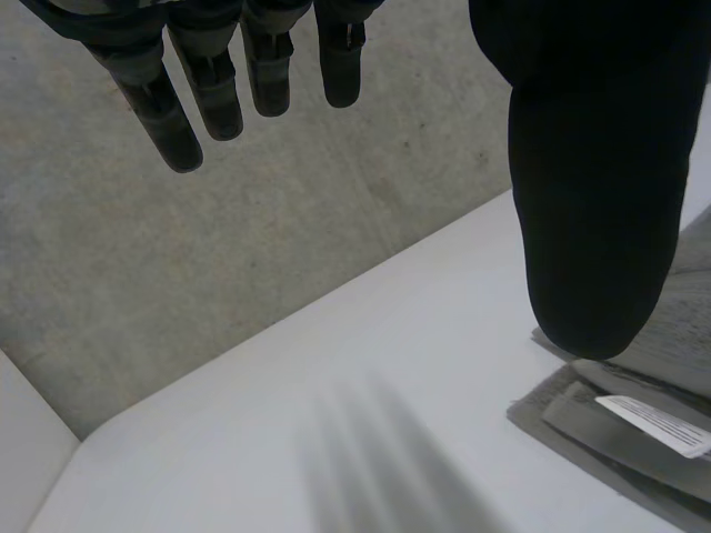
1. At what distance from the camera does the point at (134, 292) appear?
~64.2 cm
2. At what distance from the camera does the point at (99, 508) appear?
~44.2 cm
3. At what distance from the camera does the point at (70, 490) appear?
~50.9 cm
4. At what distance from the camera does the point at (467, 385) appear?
~34.8 cm
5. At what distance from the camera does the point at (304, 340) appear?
~58.6 cm
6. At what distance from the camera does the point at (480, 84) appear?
~71.6 cm
